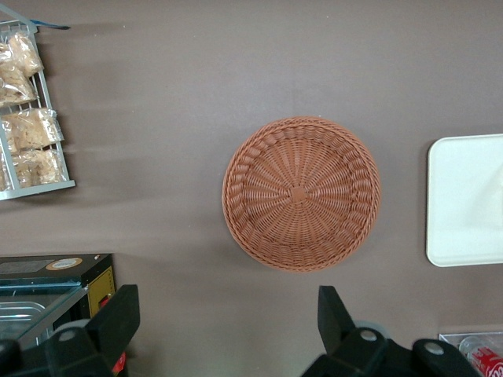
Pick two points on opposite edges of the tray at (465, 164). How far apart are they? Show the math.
Actual size ≈ 26.4 cm
Opposite edges: (464, 137), (464, 265)
Size in pixels = 265 - 137 = 128 px
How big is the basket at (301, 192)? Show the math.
Actual size ≈ 28.9 cm
Opposite edges: (222, 193), (380, 193)
Size in pixels = 380 - 222 = 158 px
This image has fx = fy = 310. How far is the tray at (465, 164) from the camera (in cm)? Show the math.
Depth = focal length · actual size / size in pixels = 310 · 26.4 / 128 = 63.9 cm
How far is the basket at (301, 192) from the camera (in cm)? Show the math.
Depth = focal length · actual size / size in pixels = 310 · 28.9 / 158 = 56.7 cm
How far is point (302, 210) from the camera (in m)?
0.61
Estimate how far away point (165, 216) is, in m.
0.63
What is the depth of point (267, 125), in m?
0.54
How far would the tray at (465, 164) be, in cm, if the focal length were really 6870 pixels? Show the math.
Depth = focal length · actual size / size in pixels = 6870 · 26.4 / 128 = 1416.9 cm
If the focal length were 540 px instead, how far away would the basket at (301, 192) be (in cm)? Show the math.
Depth = focal length · actual size / size in pixels = 540 · 28.9 / 158 = 98.8 cm
